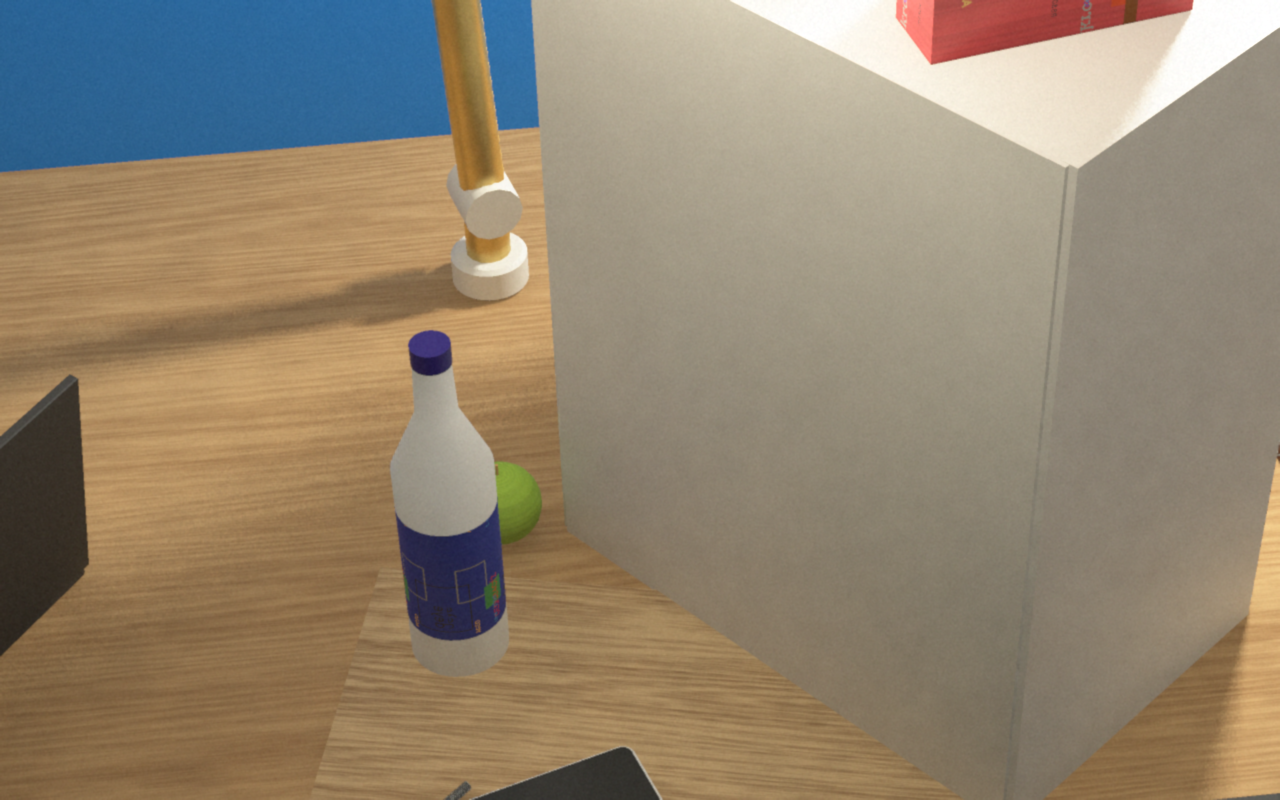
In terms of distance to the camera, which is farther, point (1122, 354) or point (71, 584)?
point (71, 584)

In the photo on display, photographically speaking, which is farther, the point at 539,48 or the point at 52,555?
the point at 52,555

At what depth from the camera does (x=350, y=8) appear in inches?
95.98

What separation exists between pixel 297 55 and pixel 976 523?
3.325ft

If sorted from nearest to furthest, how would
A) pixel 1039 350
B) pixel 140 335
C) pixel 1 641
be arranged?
1. pixel 1039 350
2. pixel 1 641
3. pixel 140 335

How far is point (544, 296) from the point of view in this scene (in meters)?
2.348

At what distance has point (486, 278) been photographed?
2.324 m

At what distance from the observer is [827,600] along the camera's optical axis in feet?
6.202

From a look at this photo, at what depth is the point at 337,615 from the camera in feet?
6.732

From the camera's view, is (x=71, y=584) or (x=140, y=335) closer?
(x=71, y=584)

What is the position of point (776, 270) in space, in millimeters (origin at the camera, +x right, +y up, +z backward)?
(91, 87, -1737)

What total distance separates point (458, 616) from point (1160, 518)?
1.720 ft

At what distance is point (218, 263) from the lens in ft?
7.868

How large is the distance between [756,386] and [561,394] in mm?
243

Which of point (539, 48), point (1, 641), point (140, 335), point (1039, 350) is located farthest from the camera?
point (140, 335)

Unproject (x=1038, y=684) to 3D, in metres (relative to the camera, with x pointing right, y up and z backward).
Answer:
(0.274, -0.196, -1.788)

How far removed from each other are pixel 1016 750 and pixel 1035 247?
43.5cm

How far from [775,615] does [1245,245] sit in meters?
0.466

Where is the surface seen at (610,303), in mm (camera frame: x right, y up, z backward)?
(-22, 71, -1904)

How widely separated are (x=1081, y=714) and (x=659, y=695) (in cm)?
32.0

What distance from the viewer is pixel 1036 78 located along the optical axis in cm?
155.8

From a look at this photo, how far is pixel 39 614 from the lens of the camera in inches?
80.86

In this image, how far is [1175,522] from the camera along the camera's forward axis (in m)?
1.834
